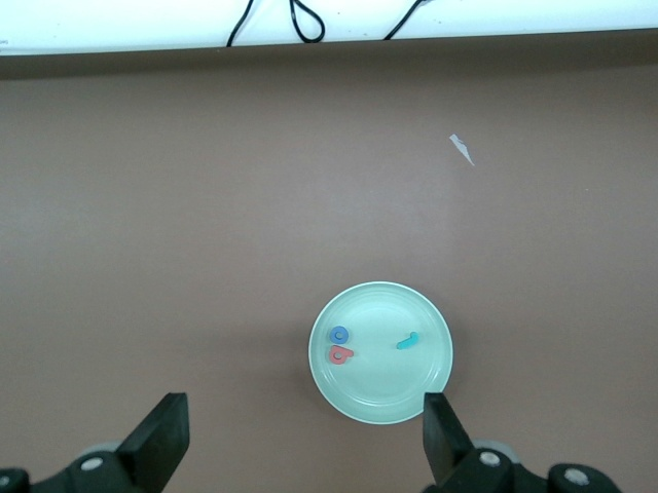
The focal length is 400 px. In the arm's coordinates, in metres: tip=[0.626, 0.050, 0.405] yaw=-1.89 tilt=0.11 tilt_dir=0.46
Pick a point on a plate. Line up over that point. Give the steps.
Plate: at (380, 344)
Where the gripper would land: (347, 292)
Error right in the picture ≈ 0.046 m
Error up in the picture ≈ -0.078 m
Picture right, in the arm's axes = (cos(yaw), sin(yaw)) = (cos(-1.89), sin(-1.89)) = (-0.314, -0.949)
Picture up, in the arm's axes = (-sin(yaw), cos(yaw)) = (0.949, -0.314)
Move = error right × picture right + error up × picture up = 0.046 × (-0.314, -0.949) + (-0.078) × (0.949, -0.314) = (-0.088, -0.019) m
New position = tip + move = (0.626, 0.050) + (-0.088, -0.019) = (0.538, 0.031) m
Distance to move = √((-0.088)² + (-0.019)²) = 0.090 m
Lined up already (within 0.02 m)? 0.090 ≥ 0.02, so no
